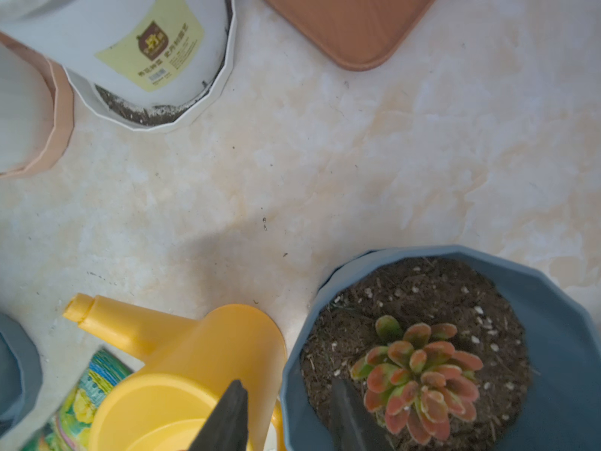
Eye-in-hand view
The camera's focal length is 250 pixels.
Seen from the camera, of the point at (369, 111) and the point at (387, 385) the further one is the point at (369, 111).
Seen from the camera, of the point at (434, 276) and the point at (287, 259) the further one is the point at (287, 259).
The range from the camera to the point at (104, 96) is 0.244 m.
